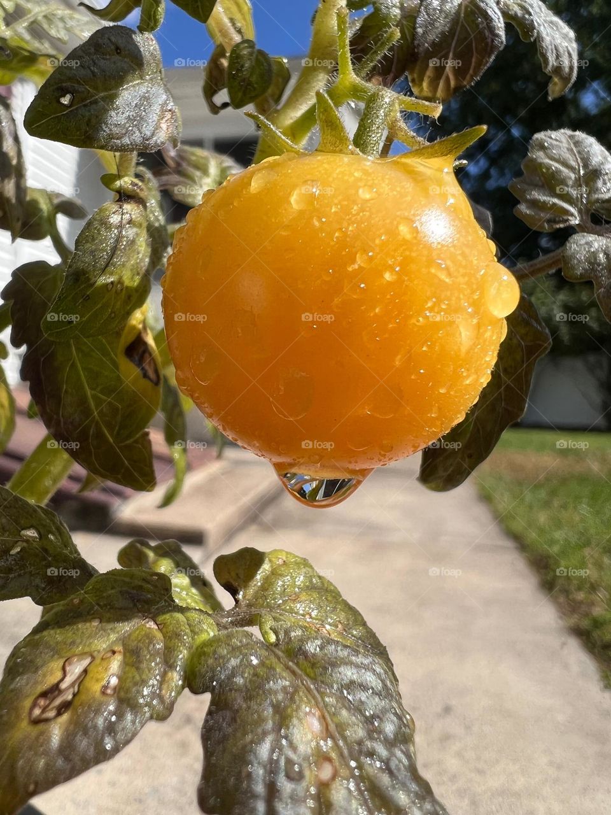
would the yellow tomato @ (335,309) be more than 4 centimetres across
no
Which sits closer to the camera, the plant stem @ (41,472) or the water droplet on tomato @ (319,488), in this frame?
the water droplet on tomato
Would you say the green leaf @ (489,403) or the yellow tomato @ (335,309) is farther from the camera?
the green leaf
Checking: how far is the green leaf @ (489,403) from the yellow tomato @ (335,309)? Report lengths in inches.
1.2 inches
